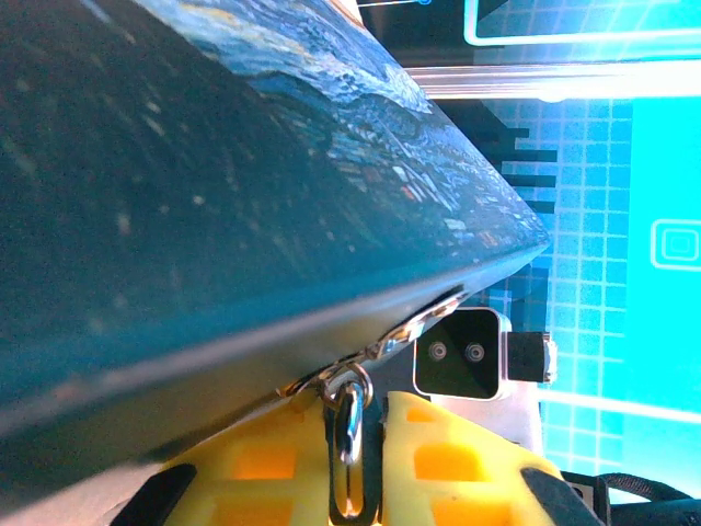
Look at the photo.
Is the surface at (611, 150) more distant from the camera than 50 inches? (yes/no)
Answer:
No.
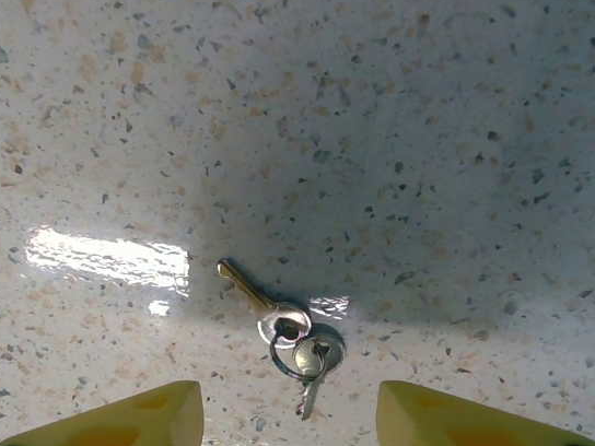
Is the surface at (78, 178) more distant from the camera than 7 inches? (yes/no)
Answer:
No.
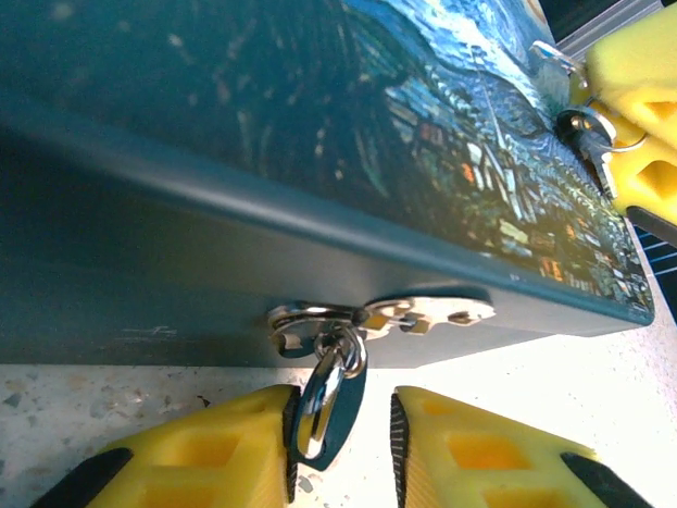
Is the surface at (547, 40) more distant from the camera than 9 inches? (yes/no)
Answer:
No.
